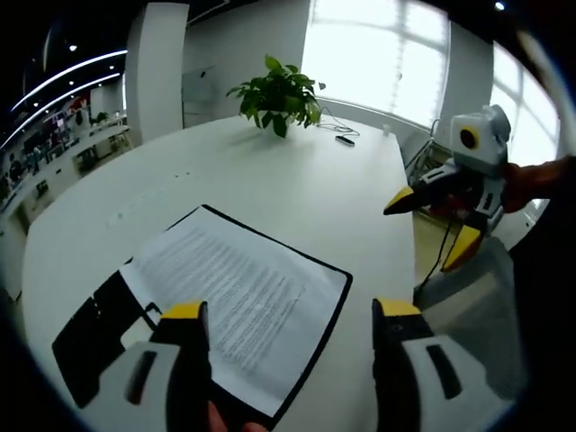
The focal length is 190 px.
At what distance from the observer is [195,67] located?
2173mm

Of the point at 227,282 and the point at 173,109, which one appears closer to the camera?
the point at 227,282

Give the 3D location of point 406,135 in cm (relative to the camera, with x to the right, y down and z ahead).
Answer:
(138.0, -95.7, 179.7)

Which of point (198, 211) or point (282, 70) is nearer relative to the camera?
point (198, 211)

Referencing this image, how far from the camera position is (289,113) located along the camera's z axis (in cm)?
68.1

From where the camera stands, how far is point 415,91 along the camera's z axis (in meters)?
1.479

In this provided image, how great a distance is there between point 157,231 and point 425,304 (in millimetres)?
490

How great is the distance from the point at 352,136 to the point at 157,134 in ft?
8.441

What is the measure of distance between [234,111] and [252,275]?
2.856 meters

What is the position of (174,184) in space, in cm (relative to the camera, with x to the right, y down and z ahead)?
(-30.4, -8.2, 42.7)

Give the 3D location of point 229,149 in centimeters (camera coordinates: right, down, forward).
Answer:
(-22.0, -24.2, 64.0)

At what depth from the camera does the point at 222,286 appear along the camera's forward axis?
0.228 m

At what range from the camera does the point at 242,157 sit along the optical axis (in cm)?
58.7

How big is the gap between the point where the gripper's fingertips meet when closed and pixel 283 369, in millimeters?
112

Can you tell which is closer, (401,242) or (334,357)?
(334,357)

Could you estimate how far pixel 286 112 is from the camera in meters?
0.637

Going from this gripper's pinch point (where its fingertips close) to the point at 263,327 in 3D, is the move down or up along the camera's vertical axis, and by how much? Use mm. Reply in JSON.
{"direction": "down", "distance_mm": 70}

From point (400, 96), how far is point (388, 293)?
2.331 metres

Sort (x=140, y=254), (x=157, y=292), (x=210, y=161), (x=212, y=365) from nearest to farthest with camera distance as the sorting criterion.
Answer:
(x=212, y=365), (x=157, y=292), (x=140, y=254), (x=210, y=161)

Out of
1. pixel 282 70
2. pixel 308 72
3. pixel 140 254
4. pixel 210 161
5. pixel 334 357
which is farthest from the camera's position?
pixel 308 72

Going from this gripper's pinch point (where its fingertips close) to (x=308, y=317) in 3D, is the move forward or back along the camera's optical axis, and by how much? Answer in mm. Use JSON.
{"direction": "forward", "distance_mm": 87}

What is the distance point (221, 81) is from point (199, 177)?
2.728 m

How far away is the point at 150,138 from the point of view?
76.80 inches

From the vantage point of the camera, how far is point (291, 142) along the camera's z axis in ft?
2.482

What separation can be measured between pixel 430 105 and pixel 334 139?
1.777 m

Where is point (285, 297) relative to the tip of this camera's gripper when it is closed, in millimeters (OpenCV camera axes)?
(-9, 44, 109)

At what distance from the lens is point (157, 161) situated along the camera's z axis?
548 millimetres
